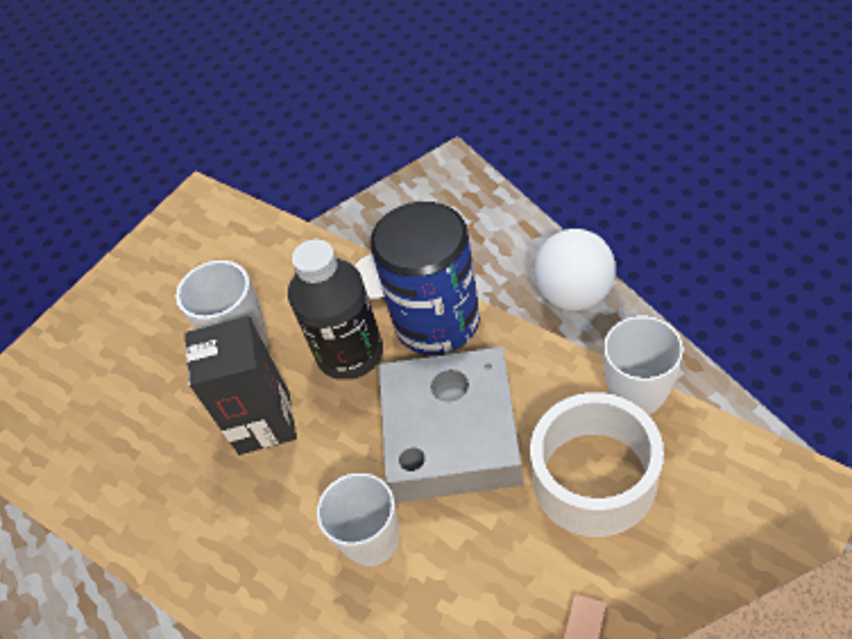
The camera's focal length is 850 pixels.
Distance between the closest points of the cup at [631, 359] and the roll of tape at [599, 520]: 9 millimeters
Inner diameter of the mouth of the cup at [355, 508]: 49 millimeters
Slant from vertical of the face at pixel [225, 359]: 90°
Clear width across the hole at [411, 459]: 19 millimeters
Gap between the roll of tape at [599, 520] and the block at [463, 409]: 7 millimeters
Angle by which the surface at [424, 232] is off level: 0°
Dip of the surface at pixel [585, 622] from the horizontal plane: 0°
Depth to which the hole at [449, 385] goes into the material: 16 millimeters
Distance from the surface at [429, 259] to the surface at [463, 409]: 113 millimeters
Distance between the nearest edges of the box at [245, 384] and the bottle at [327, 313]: 31 millimeters
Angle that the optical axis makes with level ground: 52°
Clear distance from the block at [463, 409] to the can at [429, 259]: 22 millimeters
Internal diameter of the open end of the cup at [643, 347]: 53 millimeters
